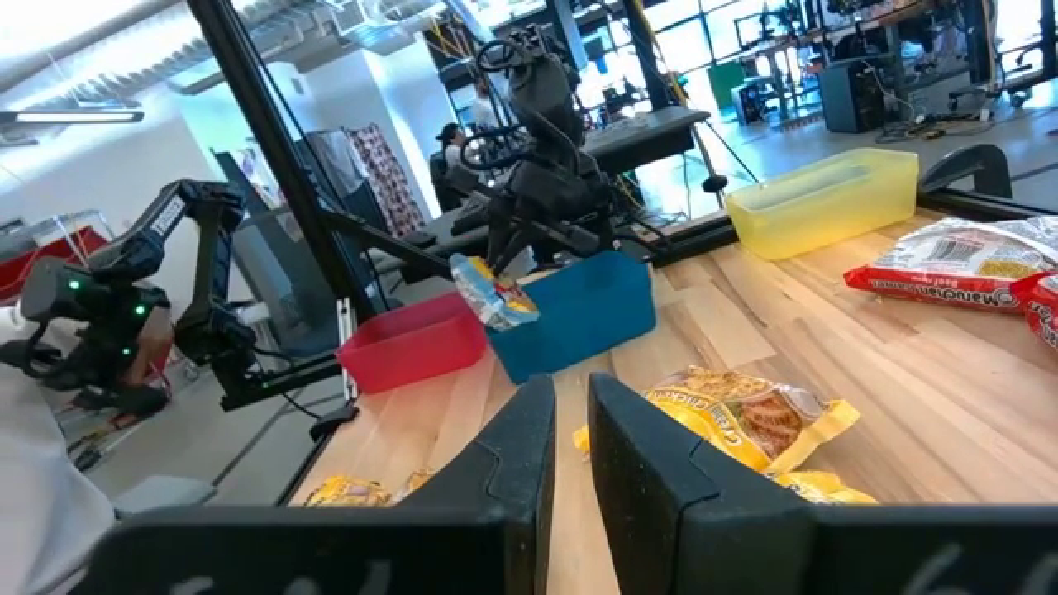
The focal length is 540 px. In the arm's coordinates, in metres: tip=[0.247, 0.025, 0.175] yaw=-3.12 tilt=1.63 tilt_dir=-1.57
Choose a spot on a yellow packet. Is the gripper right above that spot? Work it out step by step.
Yellow packet: at (757, 418)
Spot straight below the gripper: below the picture
Offset right in the picture ≈ 0.083 m
Offset up in the picture ≈ 0.185 m
Picture right, in the arm's axes = (cos(yaw), sin(yaw)) = (cos(-3.12), sin(-3.12)) = (-1.000, -0.022)
Picture up, in the arm's axes = (-sin(yaw), cos(yaw)) = (0.022, -1.000)
Move = offset right × picture right + offset up × picture up = 0.083 × (-1.000, -0.022) + 0.185 × (0.022, -1.000) = (-0.079, -0.187) m
New position = tip + move = (0.247, 0.025) + (-0.079, -0.187) = (0.168, -0.162) m
Length of the move = √((-0.079)² + (-0.187)²) = 0.203 m
Lined up (within 0.02 m)? 0.203 ≥ 0.02, so no
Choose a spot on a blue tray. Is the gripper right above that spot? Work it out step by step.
Blue tray: at (592, 298)
Spot straight below the gripper: below the picture
Offset right in the picture ≈ 0.017 m
Offset up in the picture ≈ 0.423 m
Picture right, in the arm's axes = (cos(yaw), sin(yaw)) = (cos(-3.12), sin(-3.12)) = (-1.000, -0.022)
Picture up, in the arm's axes = (-sin(yaw), cos(yaw)) = (0.022, -1.000)
Move = offset right × picture right + offset up × picture up = 0.017 × (-1.000, -0.022) + 0.423 × (0.022, -1.000) = (-0.008, -0.423) m
New position = tip + move = (0.247, 0.025) + (-0.008, -0.423) = (0.239, -0.398) m
Length of the move = √((-0.008)² + (-0.423)²) = 0.423 m
Lined up (within 0.02 m)? 0.423 ≥ 0.02, so no
